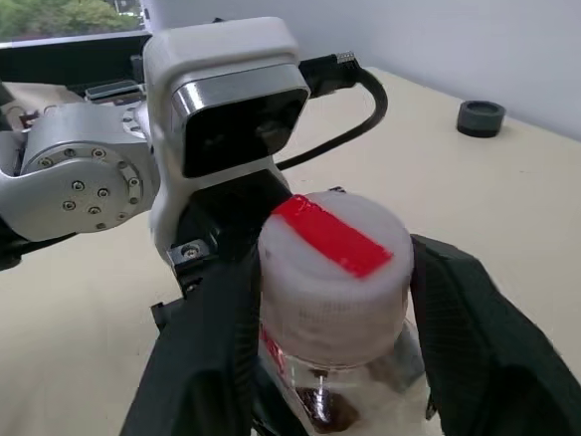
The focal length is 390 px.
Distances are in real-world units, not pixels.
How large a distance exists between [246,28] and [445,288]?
0.099m

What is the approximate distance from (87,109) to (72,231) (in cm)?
6.9

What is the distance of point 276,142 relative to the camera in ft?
0.507

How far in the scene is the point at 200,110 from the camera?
0.114 meters

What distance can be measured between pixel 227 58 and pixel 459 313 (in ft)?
0.314

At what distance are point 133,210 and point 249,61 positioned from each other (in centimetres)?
14.0

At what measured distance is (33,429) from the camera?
10.32 inches

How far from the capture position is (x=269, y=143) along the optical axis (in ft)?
0.498

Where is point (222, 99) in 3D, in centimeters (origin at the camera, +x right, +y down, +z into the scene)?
(-2.0, -3.5, 11.6)

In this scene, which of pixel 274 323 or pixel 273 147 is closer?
pixel 274 323

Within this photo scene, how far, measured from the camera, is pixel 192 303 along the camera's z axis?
0.255 feet

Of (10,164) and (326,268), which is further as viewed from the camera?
(10,164)

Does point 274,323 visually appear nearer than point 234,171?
Yes

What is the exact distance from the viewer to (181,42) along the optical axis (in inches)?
4.65

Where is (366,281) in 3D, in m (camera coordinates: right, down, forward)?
(0.017, 0.014, 0.090)

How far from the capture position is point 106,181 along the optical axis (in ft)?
0.688

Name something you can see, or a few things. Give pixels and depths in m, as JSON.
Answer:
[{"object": "red-and-white cap", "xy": [335, 262], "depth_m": 0.094}]

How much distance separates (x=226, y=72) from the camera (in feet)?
0.392
